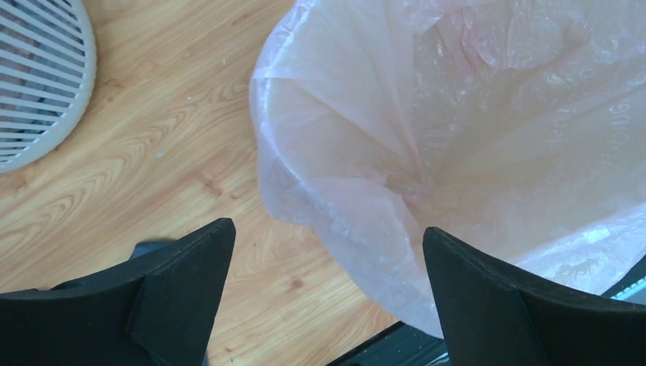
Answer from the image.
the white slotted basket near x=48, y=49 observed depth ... 31.6 cm.
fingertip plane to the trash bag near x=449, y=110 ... 19.0 cm.
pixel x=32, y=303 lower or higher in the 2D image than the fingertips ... Lower.
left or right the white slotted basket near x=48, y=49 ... Left.
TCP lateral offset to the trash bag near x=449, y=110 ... 11.9 cm to the right.
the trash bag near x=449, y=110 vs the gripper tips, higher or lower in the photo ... Higher.
